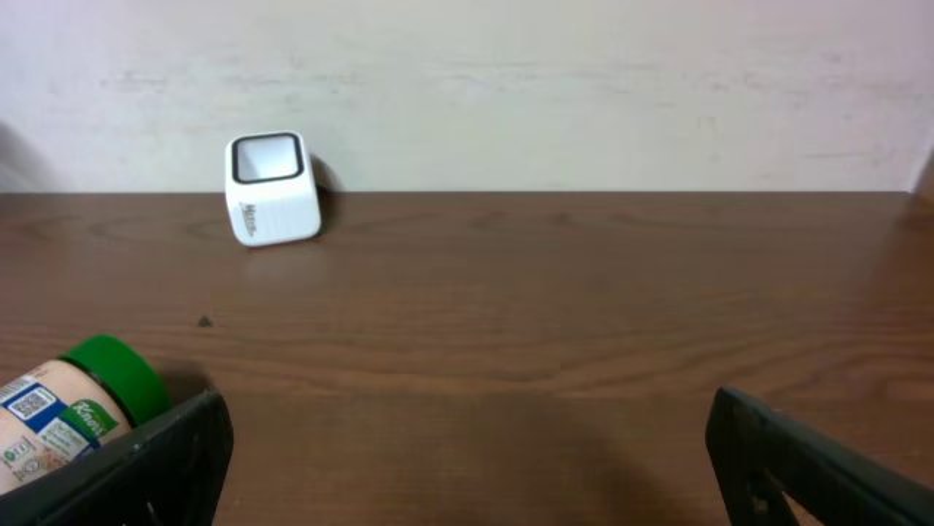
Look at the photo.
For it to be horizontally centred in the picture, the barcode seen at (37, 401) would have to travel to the right.
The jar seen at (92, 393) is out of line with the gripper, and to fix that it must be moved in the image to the right.
